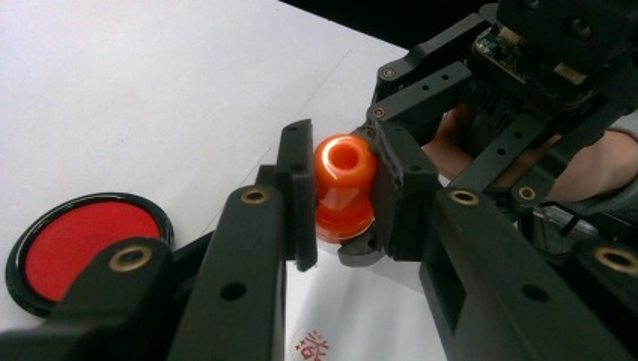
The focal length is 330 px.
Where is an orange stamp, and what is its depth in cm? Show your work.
Location: (343, 197)
Endpoints: (346, 134), (346, 239)
Span in the image = 239 - 134 = 105 px
True span ≈ 3.3 cm
Depth = focal length × true span / span in the image = 330 × 3.3 / 105 = 10.4 cm
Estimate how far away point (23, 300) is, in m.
0.135
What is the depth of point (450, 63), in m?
0.153
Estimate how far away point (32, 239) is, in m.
0.151
